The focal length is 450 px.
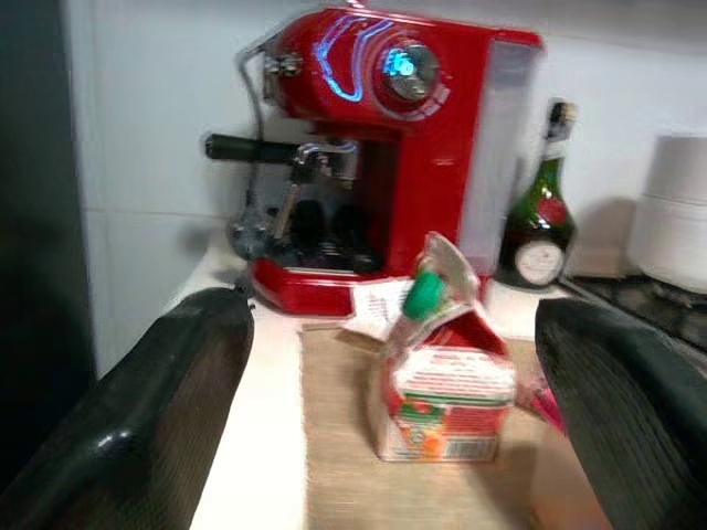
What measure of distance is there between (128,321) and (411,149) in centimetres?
47.3

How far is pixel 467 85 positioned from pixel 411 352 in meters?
0.269

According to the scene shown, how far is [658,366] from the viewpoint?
0.065m

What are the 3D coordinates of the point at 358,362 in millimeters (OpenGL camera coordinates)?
(0, -76, -350)

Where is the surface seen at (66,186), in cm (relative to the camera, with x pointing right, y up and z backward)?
(-32.7, 8.9, -50.0)

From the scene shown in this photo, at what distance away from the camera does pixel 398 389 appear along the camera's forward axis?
0.232 m

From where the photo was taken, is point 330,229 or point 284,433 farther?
point 330,229

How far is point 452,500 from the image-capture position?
223 mm

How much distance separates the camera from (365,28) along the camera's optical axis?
36.4 centimetres

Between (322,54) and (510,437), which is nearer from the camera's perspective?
(510,437)

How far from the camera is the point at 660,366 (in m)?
0.065

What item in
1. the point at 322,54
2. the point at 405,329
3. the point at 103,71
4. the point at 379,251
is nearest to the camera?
the point at 405,329

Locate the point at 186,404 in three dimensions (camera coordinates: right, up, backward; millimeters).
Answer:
(-25, -20, -65)

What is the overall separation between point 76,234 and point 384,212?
0.370 meters

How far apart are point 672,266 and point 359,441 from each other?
439 mm

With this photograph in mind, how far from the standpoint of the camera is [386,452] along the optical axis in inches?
9.55

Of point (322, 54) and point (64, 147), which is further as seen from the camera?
point (64, 147)

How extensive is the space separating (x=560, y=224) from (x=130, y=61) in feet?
1.848

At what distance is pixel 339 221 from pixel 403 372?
0.346 m

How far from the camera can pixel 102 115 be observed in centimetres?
54.8

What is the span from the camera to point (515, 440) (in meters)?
0.273

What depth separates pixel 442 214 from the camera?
0.425m

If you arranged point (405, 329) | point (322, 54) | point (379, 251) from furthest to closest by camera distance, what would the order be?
point (379, 251)
point (322, 54)
point (405, 329)
